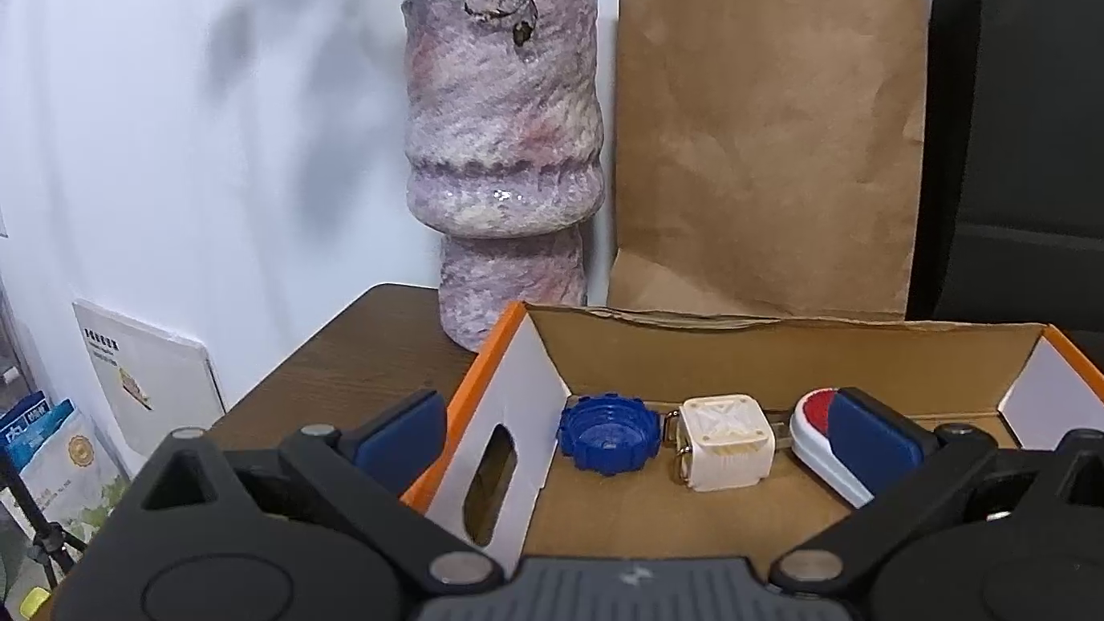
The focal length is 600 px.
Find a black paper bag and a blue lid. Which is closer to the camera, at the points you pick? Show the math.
Black paper bag: pixel (1093, 66), depth ~ 26.7 cm
Blue lid: pixel (608, 436), depth ~ 29.6 cm
Compare the depths: 26.7 < 29.6
Closer to the camera: black paper bag
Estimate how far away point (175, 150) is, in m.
0.532
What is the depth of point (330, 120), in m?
0.483
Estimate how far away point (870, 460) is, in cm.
11.3
